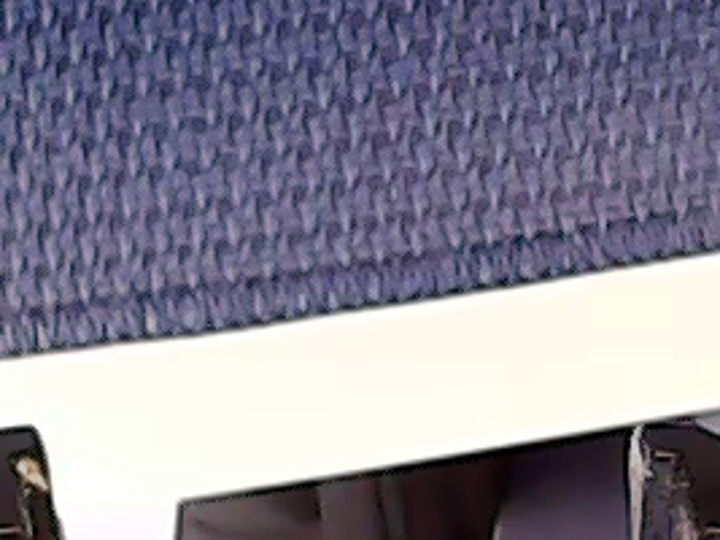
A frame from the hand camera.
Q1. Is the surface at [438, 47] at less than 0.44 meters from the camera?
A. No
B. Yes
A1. B

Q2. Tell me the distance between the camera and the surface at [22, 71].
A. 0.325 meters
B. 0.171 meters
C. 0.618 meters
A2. A

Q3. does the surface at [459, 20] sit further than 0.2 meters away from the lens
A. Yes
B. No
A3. A

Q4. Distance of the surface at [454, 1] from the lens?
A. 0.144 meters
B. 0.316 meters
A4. B

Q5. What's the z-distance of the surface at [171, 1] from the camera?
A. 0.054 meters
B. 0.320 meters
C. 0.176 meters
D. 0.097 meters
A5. B

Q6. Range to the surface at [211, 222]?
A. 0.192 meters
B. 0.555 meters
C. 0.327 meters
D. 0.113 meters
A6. C

